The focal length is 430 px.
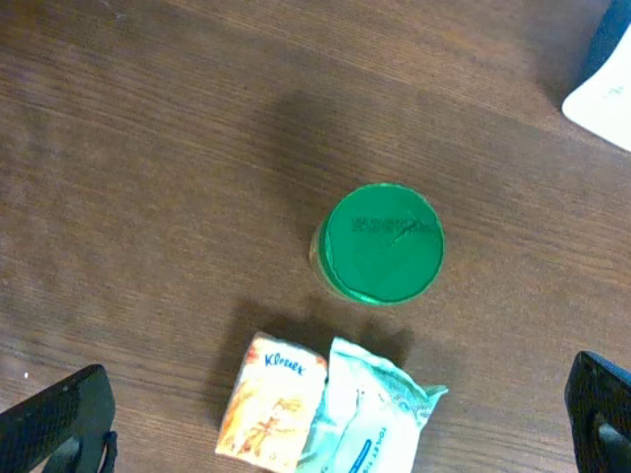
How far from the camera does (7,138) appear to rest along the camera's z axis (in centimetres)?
29.8

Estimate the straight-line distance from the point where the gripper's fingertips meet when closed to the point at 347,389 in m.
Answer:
0.189

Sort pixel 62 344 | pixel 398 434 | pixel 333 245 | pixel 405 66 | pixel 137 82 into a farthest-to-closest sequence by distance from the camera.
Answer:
pixel 405 66, pixel 137 82, pixel 62 344, pixel 398 434, pixel 333 245

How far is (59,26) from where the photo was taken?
0.312 metres

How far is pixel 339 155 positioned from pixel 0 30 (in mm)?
256

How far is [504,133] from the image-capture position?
0.337 metres

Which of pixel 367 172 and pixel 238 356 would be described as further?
pixel 367 172

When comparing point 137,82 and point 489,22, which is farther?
point 489,22

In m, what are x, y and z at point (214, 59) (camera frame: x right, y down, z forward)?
(-0.075, -0.132, 0.321)

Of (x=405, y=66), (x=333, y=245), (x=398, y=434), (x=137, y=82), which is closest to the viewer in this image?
(x=333, y=245)

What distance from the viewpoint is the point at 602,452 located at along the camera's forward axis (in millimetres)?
76

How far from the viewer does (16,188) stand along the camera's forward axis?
0.965 feet

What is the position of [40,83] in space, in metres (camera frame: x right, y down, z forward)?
(-0.194, -0.108, 0.305)

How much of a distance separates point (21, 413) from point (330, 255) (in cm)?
16.2

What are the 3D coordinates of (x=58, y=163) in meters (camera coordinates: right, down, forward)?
(-0.178, -0.051, 0.299)

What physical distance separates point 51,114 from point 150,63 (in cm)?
7.7

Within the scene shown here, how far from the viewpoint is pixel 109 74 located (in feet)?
1.021

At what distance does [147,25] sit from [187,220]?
0.150 m

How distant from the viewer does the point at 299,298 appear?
0.998 feet

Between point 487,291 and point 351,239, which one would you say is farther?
point 487,291

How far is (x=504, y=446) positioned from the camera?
305 millimetres

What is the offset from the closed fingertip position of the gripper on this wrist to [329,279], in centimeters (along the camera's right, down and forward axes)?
(0.6, -0.9, 15.2)

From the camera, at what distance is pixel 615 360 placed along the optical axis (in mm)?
323

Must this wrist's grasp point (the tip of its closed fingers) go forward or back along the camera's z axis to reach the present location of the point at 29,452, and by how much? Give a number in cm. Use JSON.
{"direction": "back", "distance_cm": 2.5}

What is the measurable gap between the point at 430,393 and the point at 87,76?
324 mm

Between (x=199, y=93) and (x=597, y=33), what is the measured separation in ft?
1.084

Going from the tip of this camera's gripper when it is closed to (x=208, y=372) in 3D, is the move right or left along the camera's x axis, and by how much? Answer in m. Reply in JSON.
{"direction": "left", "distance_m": 0.075}
